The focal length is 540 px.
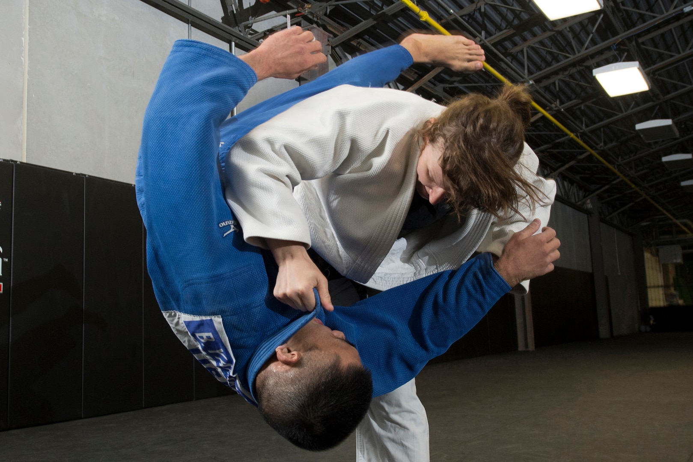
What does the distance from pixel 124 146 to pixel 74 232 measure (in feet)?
2.90

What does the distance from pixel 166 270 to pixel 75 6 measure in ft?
12.6

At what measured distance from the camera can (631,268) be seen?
1845cm

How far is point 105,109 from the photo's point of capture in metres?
4.25

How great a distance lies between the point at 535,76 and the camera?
7844 millimetres

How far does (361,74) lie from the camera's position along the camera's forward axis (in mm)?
1563

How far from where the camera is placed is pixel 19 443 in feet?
9.75

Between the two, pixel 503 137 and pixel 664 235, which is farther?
pixel 664 235

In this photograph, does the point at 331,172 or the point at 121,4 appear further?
the point at 121,4

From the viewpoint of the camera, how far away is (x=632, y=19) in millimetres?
7324

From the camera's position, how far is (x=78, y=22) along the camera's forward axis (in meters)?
4.10

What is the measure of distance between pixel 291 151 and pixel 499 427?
2.52 metres

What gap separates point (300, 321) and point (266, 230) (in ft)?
0.66

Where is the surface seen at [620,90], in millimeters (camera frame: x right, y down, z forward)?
(3786, -1941, 7500)

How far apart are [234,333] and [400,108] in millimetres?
647

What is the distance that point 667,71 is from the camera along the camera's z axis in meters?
9.04

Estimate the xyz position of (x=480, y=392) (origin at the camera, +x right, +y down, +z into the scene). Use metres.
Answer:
(1.12, 1.35, 4.53)

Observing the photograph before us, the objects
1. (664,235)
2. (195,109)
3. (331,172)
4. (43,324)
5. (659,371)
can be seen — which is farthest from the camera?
(664,235)

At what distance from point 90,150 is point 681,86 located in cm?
962

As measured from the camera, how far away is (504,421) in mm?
3246

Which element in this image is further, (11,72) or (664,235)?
(664,235)

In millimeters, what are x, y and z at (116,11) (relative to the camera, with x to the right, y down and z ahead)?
(-1868, -1779, 4395)

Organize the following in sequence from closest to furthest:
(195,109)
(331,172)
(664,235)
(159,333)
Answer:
(195,109) < (331,172) < (159,333) < (664,235)
